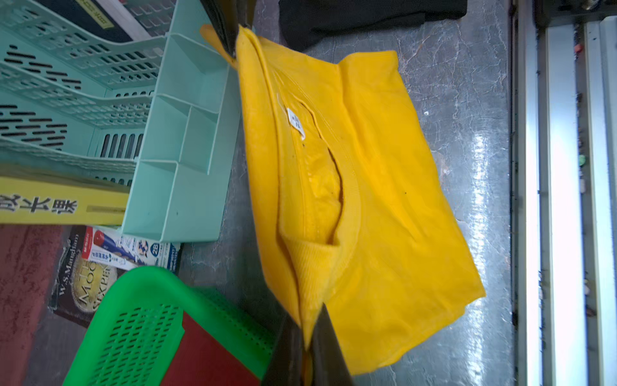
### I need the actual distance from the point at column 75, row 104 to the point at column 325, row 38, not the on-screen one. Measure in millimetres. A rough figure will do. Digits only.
392

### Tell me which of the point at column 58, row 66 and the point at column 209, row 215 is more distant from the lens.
point at column 58, row 66

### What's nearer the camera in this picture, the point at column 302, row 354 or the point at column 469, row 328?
point at column 302, row 354

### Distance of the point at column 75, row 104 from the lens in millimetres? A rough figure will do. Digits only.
331

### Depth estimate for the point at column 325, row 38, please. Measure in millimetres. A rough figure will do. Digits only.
317

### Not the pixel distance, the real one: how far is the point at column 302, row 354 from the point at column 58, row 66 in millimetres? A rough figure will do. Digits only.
577

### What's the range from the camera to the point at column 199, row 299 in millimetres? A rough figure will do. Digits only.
193

